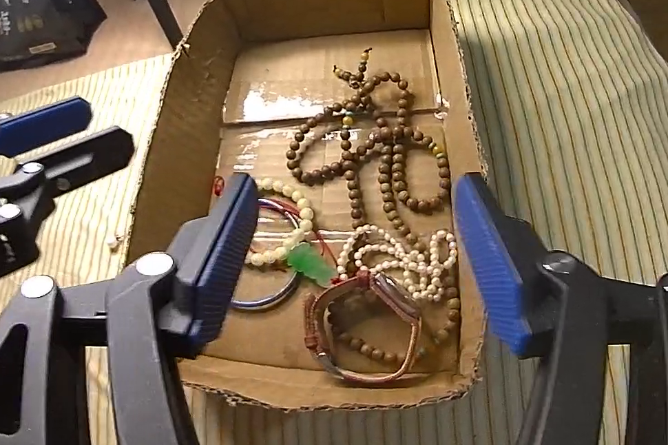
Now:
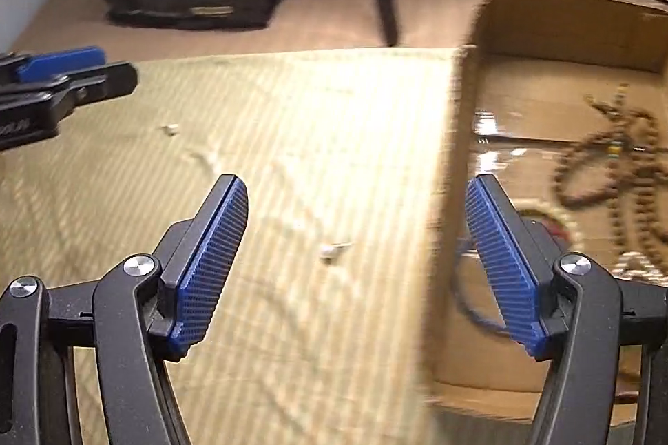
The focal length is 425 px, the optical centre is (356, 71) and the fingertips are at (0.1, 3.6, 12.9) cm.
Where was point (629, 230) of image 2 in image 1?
[370, 202]
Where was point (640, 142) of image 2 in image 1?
[389, 107]
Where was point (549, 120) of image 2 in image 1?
[296, 99]
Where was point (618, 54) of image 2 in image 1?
[374, 18]
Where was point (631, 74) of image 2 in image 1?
[392, 35]
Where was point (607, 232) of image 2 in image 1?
[347, 206]
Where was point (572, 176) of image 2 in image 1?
[309, 152]
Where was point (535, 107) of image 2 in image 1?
[283, 88]
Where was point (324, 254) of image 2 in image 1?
[110, 245]
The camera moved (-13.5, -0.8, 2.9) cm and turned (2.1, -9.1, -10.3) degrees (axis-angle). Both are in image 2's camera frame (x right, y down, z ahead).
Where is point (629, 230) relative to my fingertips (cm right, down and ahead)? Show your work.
In image 1: (370, 202)
Lens distortion: too large to triangulate
Estimated depth: about 20.8 cm
Right of the camera: about 16.8 cm
Down from the camera: about 9.8 cm
Offset = (right, down, depth) - fingertips = (16.8, 9.8, 20.8) - (0.1, 3.6, 12.9) = (16.7, 6.2, 7.9) cm
If I closed now, would that point be between the fingertips? no
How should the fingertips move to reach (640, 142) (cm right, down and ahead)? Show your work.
In image 1: (389, 107)
Lens distortion: too large to triangulate
Estimated depth: about 24.0 cm
Right of the camera: about 19.4 cm
Down from the camera: about 4.9 cm
Offset = (right, down, depth) - fingertips = (19.4, 4.9, 24.0) - (0.1, 3.6, 12.9) = (19.3, 1.3, 11.1) cm
If I closed now, would that point be between the fingertips? no
